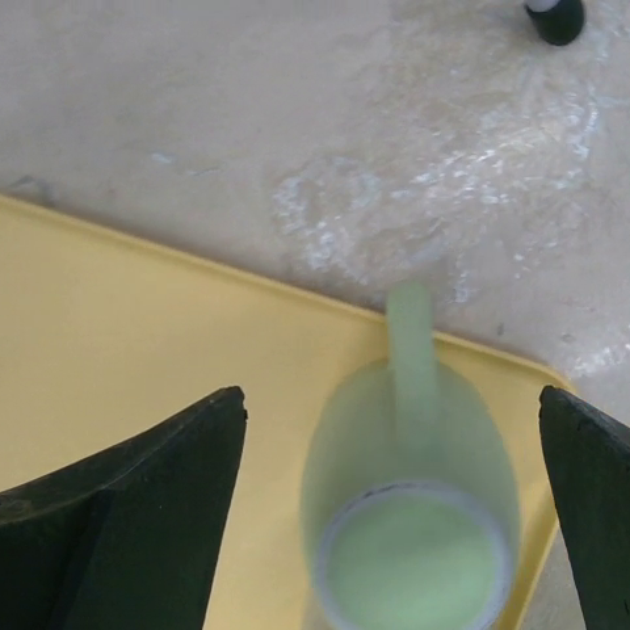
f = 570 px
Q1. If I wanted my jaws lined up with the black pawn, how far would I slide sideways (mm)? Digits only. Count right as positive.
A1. +69

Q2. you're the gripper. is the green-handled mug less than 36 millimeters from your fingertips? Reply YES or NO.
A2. YES

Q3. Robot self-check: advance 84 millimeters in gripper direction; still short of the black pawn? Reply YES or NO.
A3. YES

